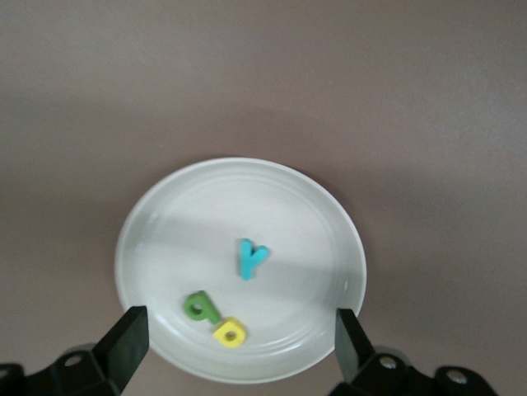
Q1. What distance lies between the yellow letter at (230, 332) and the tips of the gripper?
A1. 5.6 inches

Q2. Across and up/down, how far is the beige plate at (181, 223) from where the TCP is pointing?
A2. left 2.2 inches; up 1.1 inches

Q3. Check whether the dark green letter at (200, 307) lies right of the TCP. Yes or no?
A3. no

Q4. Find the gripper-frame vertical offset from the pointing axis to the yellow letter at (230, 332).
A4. down 3.0 inches

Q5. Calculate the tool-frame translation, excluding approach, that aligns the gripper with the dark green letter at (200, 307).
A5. left 1.8 inches; down 2.0 inches

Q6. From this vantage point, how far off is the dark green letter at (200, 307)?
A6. 11.2 inches

